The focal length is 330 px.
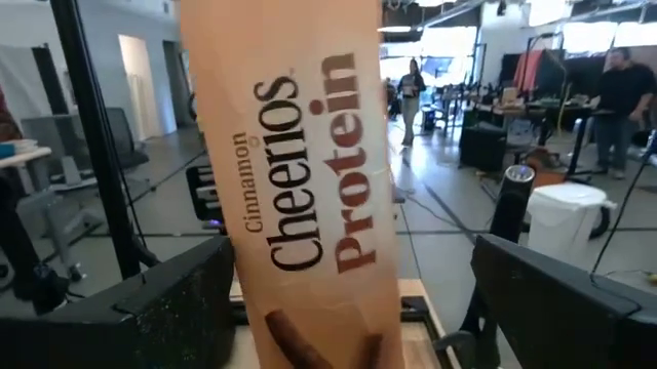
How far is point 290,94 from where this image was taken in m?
0.09

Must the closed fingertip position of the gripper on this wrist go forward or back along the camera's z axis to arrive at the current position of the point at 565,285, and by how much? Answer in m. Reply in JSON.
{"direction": "back", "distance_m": 0.038}

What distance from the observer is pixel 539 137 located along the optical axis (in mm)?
4602

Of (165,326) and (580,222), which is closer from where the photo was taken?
(165,326)

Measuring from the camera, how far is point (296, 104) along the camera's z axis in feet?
0.31

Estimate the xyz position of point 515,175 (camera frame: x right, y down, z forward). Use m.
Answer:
(0.922, -0.051, 1.600)

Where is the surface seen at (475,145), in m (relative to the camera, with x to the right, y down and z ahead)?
(2.232, -0.615, 4.923)

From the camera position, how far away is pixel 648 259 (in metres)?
2.78

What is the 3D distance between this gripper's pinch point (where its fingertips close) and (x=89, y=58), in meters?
0.74

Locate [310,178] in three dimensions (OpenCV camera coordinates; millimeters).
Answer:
(-4, -2, 99)

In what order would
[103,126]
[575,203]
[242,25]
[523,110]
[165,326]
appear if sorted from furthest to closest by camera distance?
[523,110] → [575,203] → [103,126] → [242,25] → [165,326]

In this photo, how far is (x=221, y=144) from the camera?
0.316 feet

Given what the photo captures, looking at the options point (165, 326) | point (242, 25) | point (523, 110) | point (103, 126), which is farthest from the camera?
point (523, 110)

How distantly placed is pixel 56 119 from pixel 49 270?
2.85 metres

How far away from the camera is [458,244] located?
2.94m

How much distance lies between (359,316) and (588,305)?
2.54 inches

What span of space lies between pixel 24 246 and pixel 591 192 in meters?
3.38

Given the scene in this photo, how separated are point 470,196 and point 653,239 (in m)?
1.66

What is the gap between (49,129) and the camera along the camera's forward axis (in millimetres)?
2930

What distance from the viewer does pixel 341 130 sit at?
97 mm

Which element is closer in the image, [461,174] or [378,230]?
[378,230]

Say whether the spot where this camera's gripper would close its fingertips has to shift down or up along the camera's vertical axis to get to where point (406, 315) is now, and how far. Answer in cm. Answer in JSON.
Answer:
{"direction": "down", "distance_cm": 32.3}

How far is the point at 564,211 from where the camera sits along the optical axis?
8.136 feet

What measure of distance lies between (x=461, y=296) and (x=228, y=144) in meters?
2.49

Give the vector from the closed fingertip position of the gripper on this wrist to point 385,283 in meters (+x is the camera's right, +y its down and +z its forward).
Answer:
(0.009, 0.014, 0.001)

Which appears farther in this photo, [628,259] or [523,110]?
[523,110]

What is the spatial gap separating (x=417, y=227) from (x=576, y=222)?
1270mm
